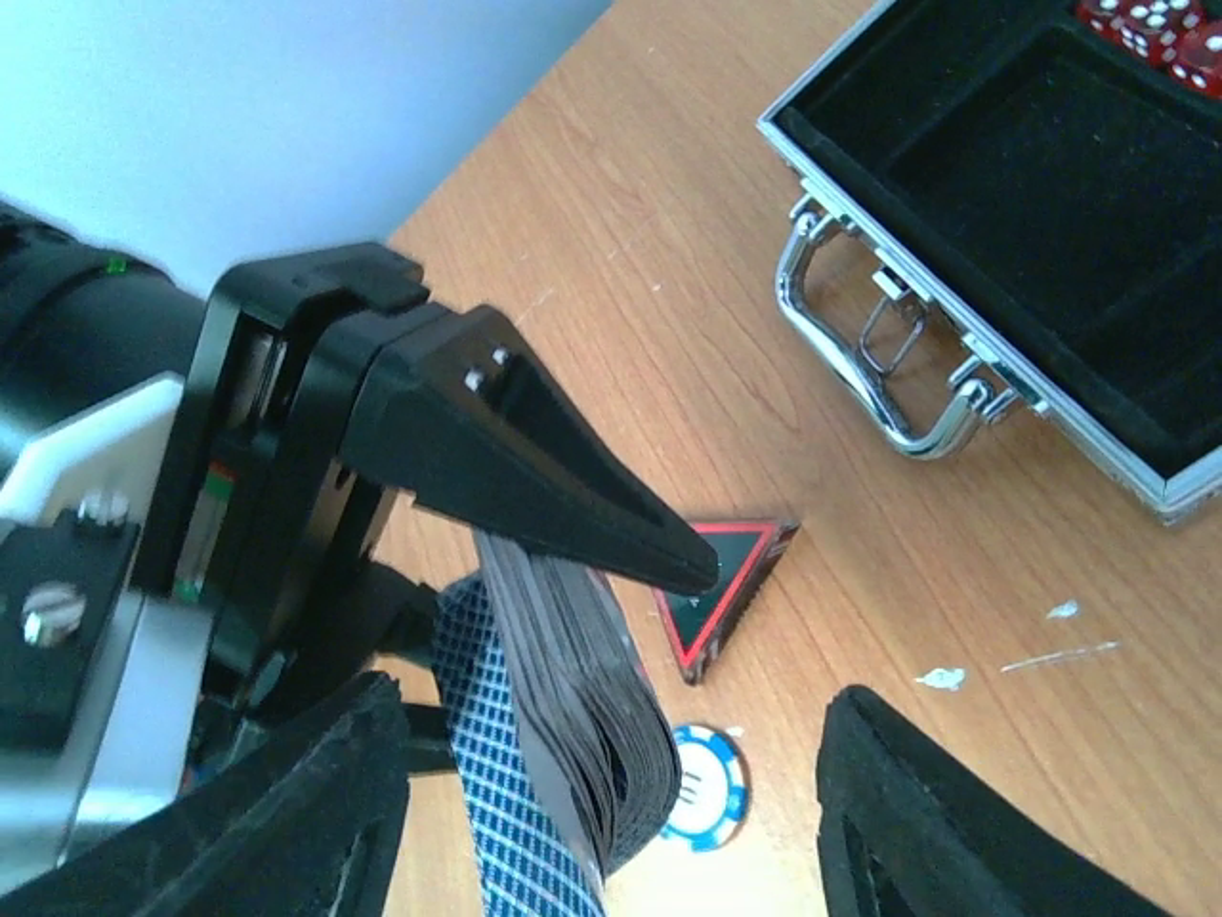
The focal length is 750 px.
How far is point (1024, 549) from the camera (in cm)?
21.8
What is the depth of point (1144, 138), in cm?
22.9
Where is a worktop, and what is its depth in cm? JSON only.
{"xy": [631, 249], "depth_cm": 36.7}
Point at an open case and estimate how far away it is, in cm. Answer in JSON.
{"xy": [1012, 230], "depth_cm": 24.6}
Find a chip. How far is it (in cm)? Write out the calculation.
Pixel: (699, 786)
Opposite edges: (699, 853), (717, 728)
Size in the image = sqrt((717 - 699)^2 + (853 - 728)^2) = 126 px
Physical size: about 4.0 cm
Distance from the camera = focal length * physical size / size in the image = 750 * 4.0 / 126 = 23.8 cm
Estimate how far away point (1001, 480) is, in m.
0.228
